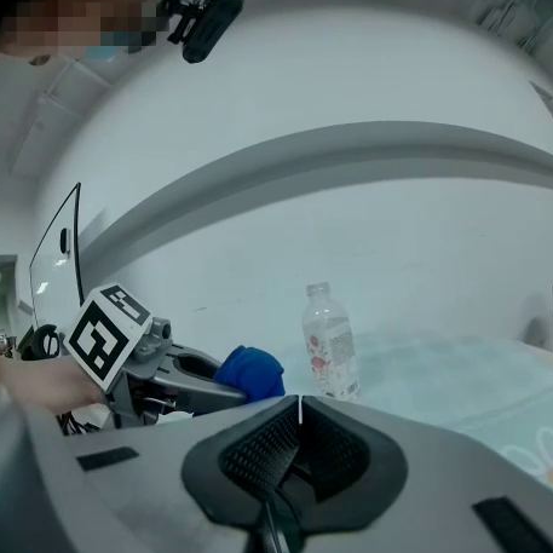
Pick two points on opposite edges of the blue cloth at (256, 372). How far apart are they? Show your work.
Actual span: about 4.9 cm
Endpoints: (245, 391), (268, 354)
Span in pixels = sqrt((268 - 245)^2 + (391 - 354)^2) = 44 px
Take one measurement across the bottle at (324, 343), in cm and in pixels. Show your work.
Actual span: about 8.0 cm
Endpoints: (308, 347), (353, 338)
Span in pixels = sqrt((353 - 308)^2 + (347 - 338)^2) = 46 px
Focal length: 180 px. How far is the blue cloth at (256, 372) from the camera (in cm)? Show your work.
Depth = focal length * actual span / span in pixels = 180 * 4.9 / 44 = 20.0 cm
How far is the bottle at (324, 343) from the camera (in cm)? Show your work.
Depth = focal length * actual span / span in pixels = 180 * 8.0 / 46 = 31.3 cm
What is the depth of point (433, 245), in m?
0.620
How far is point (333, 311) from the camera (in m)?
0.298
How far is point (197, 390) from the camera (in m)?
0.153
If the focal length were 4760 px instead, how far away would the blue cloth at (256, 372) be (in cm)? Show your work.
Depth = focal length * actual span / span in pixels = 4760 * 4.9 / 44 = 530.1 cm
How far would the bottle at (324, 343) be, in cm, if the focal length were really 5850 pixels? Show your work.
Depth = focal length * actual span / span in pixels = 5850 * 8.0 / 46 = 1017.4 cm
